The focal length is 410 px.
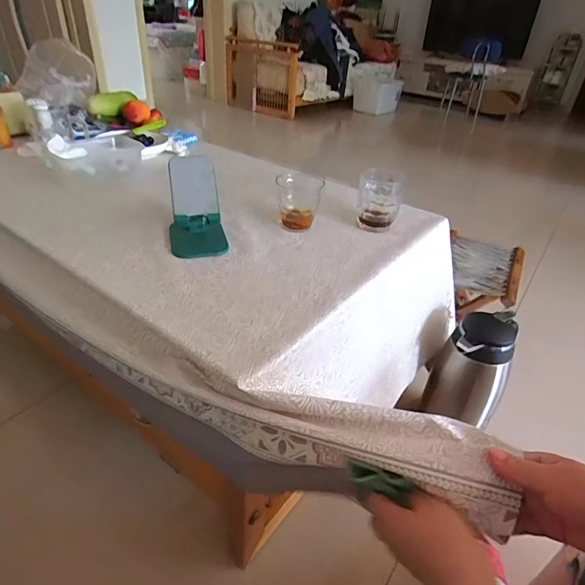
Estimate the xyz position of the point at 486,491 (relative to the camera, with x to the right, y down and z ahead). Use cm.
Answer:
(17.4, 17.8, 36.5)

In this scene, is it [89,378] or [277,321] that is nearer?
[277,321]

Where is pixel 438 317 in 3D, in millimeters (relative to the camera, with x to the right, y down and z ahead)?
(316, 54, 885)

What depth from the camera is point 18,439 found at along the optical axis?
0.847 meters

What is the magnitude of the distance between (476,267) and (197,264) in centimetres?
75.9

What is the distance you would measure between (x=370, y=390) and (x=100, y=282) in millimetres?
450

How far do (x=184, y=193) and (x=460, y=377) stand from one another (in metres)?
0.765

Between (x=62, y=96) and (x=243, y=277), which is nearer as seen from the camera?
(x=243, y=277)

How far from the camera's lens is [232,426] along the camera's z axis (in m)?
0.477

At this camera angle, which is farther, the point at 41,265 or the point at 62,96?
the point at 62,96

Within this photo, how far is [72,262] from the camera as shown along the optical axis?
1.905ft

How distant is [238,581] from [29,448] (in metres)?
0.515

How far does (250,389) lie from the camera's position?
42.1 centimetres

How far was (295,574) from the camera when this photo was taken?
703 millimetres

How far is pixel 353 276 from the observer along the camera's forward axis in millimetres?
620

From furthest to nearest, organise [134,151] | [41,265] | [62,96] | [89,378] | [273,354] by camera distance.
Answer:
[62,96] → [134,151] → [89,378] → [41,265] → [273,354]

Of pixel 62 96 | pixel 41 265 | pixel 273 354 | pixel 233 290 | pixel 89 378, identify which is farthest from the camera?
pixel 62 96

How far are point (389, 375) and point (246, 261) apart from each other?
0.327 m

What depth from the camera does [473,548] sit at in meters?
0.337

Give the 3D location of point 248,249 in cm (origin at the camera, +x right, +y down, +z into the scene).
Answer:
(-7.1, -6.9, 66.2)

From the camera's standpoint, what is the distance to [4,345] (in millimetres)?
1229

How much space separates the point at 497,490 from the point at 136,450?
2.874ft

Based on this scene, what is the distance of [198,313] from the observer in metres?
0.508
